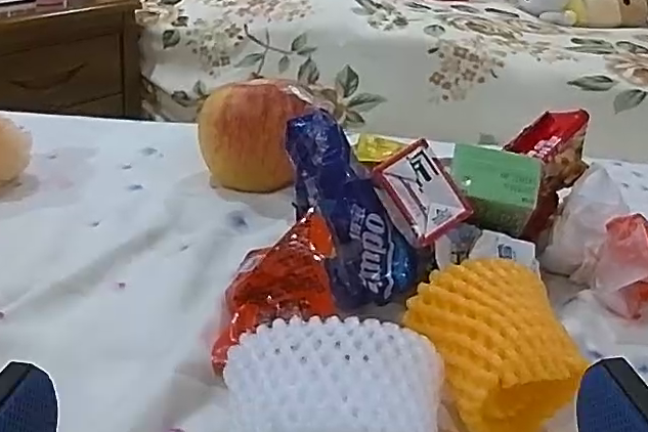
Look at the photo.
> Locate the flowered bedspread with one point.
(x=96, y=288)
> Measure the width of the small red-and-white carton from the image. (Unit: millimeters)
Close to 36 mm.
